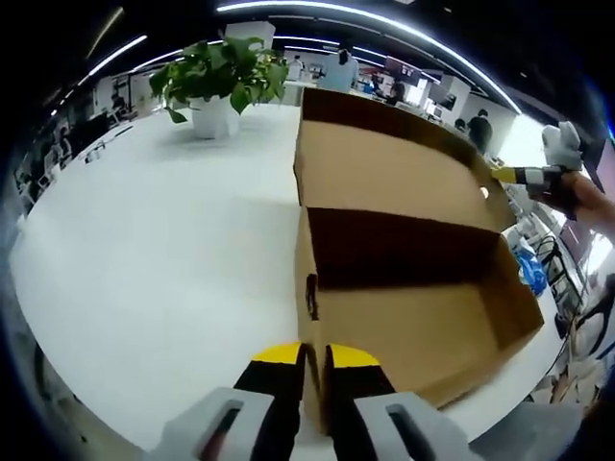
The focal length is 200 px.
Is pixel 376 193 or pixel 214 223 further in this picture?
pixel 214 223

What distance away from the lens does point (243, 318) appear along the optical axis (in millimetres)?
176

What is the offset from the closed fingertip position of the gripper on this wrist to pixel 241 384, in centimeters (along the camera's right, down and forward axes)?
(-2.7, 0.3, -6.0)

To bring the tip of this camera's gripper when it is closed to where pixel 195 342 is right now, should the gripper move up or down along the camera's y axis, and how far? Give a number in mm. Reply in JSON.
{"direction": "down", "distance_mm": 34}

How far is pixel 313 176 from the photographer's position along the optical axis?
164 mm

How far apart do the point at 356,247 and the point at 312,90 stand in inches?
7.01

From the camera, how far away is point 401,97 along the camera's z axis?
186.4 centimetres

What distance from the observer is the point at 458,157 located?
0.24 meters

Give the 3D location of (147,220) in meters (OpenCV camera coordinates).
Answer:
(-0.254, -0.045, 0.223)

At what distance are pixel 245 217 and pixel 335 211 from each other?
0.16 m

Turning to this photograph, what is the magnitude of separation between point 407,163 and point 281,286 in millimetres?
195

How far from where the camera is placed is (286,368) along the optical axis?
0.08 m

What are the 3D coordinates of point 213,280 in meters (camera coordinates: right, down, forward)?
(-0.109, 0.032, 0.194)

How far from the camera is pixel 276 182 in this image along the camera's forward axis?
326mm

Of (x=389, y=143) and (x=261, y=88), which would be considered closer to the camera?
(x=389, y=143)

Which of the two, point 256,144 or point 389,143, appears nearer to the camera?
point 389,143

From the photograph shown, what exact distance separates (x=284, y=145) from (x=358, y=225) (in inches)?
15.07

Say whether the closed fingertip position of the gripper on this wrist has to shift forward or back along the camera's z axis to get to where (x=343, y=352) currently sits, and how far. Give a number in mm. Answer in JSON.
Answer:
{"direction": "back", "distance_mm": 33}

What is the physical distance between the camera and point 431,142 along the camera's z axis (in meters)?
0.22

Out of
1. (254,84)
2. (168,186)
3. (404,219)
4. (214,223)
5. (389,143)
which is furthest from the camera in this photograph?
(254,84)

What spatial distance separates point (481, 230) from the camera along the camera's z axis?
0.18m

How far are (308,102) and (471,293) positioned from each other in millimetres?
312

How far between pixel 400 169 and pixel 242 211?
8.25 inches

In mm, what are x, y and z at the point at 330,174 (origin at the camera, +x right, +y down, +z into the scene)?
(12, -66, 166)

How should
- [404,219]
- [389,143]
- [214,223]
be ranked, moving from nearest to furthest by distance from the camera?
[404,219] < [389,143] < [214,223]

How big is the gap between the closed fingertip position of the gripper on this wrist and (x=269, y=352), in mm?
39

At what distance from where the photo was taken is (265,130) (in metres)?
0.50
